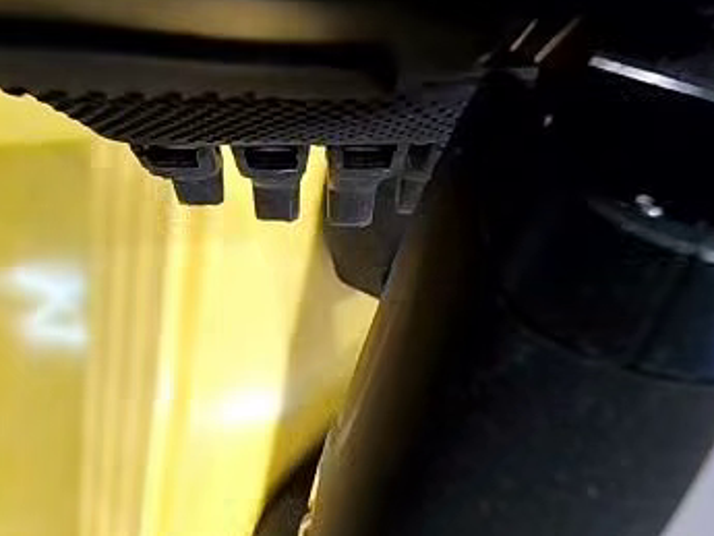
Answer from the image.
Operator: Camera-to-surface at 143,369 range?
Robot: 28 centimeters
Operator: Which is closer: the surface at 168,7, the surface at 375,388?
Robot: the surface at 168,7
Operator: Estimate the camera's range to the surface at 568,518.
Robot: 7 centimeters
Operator: What's the straight distance from the surface at 669,410 over to the surface at 361,32?
Robot: 5 centimeters
Operator: Find the depth of the surface at 669,410.
Robot: 7 centimeters
Operator: Now find how far the surface at 143,369 is from the surface at 375,388.
Robot: 23 centimeters
Operator: How far does the camera sit from the surface at 361,32?
Robot: 6 centimeters
